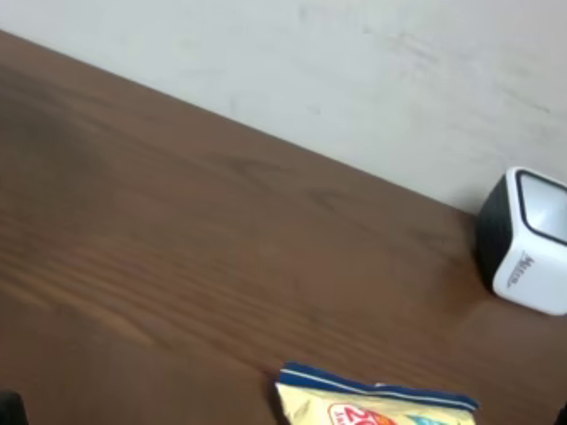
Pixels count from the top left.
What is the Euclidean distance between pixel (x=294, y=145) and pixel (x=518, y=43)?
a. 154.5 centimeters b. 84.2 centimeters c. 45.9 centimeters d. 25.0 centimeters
d. 25.0 centimeters
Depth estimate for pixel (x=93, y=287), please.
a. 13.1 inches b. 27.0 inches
a. 13.1 inches
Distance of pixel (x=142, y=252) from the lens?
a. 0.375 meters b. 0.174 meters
a. 0.375 meters
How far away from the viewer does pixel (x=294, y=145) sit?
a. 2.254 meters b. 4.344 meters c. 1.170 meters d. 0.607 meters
d. 0.607 meters
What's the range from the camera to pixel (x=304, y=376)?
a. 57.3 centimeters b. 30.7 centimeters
b. 30.7 centimeters
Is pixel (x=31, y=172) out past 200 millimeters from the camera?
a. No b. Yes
b. Yes
